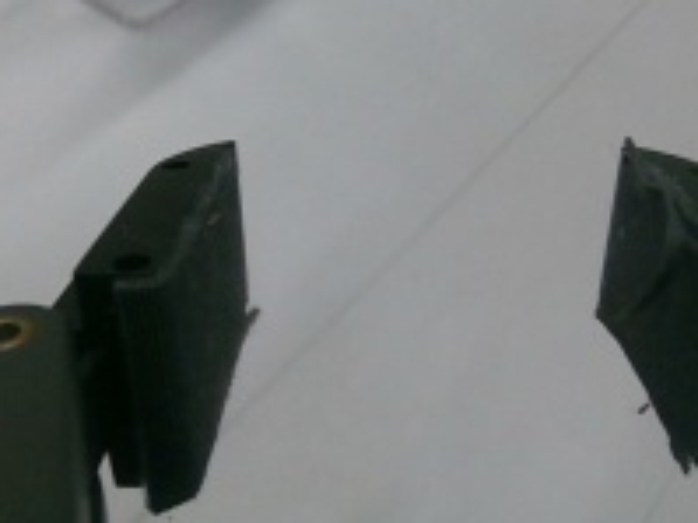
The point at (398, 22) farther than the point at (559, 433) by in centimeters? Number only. 9
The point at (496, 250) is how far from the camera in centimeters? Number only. 22
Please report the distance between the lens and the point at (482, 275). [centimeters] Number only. 21
